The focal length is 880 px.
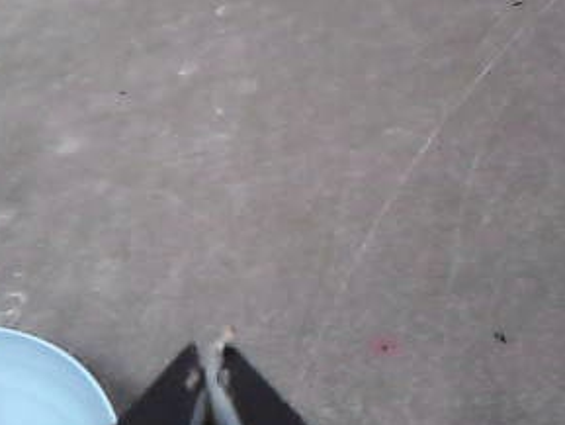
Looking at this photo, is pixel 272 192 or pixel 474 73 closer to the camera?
pixel 272 192

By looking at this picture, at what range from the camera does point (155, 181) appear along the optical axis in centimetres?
41.7

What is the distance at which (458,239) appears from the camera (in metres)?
0.332

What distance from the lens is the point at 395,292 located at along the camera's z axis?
0.316 metres

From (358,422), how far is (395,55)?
239 millimetres

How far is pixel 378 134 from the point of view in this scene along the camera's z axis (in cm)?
40.4

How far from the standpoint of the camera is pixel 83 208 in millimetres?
412

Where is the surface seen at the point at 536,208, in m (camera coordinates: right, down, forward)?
(0.093, -0.002, 0.335)

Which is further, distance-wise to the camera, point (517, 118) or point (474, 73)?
point (474, 73)

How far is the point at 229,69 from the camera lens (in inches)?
19.49

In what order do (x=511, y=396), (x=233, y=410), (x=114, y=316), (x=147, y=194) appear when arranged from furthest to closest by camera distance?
(x=147, y=194) → (x=114, y=316) → (x=511, y=396) → (x=233, y=410)

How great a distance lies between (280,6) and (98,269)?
0.817 ft

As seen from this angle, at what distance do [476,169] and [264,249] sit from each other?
0.092 meters

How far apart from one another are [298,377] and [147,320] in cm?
7.2

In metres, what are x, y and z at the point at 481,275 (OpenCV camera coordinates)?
(0.069, 0.022, 0.313)

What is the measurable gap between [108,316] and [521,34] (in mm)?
250

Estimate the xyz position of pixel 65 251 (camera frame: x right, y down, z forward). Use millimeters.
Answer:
(-97, 18, 386)

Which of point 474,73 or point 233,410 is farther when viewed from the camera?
point 474,73

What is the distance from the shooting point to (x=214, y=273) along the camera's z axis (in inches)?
13.77

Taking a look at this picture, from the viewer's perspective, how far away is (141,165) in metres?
0.432

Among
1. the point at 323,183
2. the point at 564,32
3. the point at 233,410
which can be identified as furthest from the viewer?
the point at 564,32

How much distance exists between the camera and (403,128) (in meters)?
0.403

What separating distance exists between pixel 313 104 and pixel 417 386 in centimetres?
19.6
